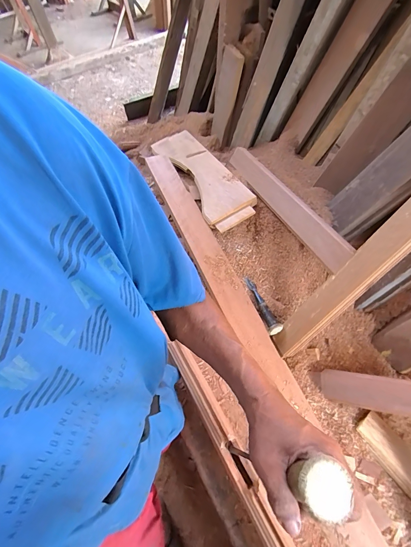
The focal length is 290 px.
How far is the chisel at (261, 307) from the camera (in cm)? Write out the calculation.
Opposite edges: (247, 278), (275, 335)
Physical size ~ 20.7 cm
Apparent size = sqrt((275 - 247)**2 + (335 - 278)**2) = 64 px
Depth = focal length * physical size / apparent size = 290 * 20.7 / 64 = 93.8 cm
